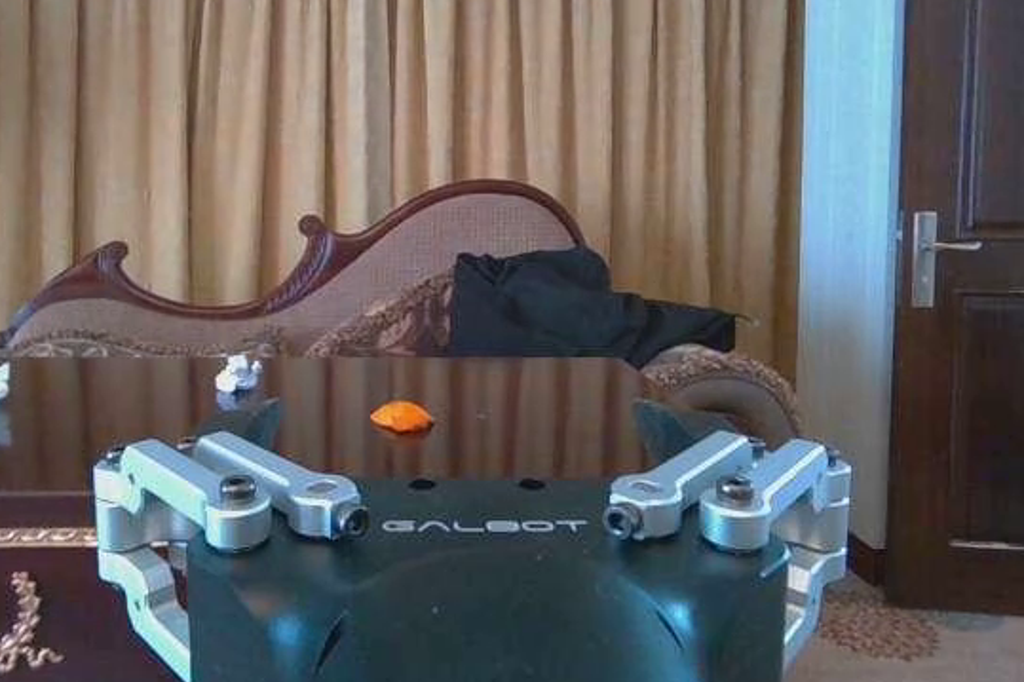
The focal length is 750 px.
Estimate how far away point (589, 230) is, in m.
2.69
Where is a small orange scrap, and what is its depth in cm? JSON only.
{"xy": [396, 416], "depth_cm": 67.4}
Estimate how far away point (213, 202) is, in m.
2.66
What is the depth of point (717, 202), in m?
2.75
